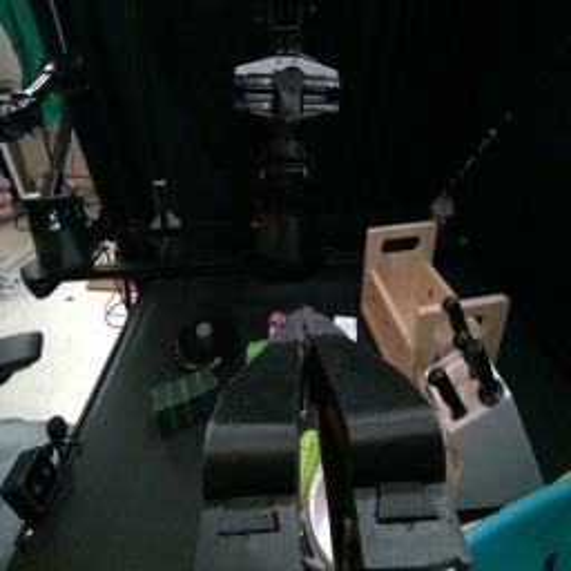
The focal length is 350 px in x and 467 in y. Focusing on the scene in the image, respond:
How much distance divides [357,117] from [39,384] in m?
1.544

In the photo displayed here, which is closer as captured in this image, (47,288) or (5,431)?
(5,431)

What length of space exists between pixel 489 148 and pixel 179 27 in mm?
700

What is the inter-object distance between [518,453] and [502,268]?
457 millimetres

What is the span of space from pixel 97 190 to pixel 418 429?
0.922m

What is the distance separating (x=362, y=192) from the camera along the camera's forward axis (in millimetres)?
884

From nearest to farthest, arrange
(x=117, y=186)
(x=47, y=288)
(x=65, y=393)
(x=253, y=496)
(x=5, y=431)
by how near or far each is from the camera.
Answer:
(x=253, y=496)
(x=5, y=431)
(x=47, y=288)
(x=117, y=186)
(x=65, y=393)

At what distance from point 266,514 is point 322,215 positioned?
2.814 ft

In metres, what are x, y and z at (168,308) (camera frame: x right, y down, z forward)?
(-0.242, 0.038, 0.713)

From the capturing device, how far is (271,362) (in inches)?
3.95

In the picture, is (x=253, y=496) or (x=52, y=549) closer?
(x=253, y=496)

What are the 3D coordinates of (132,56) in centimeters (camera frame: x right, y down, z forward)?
(-33.3, -36.6, 74.7)

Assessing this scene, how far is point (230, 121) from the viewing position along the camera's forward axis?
2.644 feet

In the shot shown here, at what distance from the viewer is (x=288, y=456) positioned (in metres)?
0.071

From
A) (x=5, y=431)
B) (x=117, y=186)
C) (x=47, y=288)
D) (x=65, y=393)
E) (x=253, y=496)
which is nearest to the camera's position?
(x=253, y=496)

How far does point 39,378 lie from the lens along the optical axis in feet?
4.997

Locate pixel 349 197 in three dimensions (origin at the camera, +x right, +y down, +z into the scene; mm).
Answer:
(156, -164, 887)

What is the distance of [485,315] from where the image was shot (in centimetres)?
49.3

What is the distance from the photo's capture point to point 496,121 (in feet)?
2.424

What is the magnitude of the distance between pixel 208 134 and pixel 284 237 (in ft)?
0.865

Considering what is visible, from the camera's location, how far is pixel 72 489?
430 mm

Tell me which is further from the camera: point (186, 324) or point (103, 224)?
point (103, 224)

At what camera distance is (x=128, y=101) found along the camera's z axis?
2.598 ft
